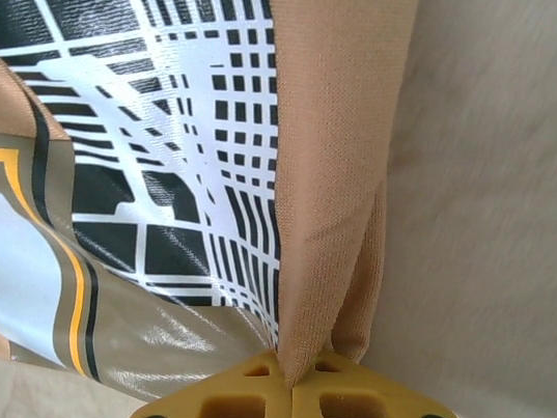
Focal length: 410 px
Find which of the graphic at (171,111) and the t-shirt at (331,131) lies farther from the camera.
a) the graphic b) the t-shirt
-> a
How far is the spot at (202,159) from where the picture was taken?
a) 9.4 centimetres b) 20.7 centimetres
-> a
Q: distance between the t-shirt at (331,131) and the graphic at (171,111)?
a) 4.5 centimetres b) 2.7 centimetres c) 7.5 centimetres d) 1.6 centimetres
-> a
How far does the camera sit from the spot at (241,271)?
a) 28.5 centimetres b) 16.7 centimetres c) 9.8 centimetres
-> c
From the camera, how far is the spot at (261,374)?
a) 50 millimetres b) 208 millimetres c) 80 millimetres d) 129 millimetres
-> c
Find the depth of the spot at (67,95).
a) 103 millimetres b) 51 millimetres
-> a
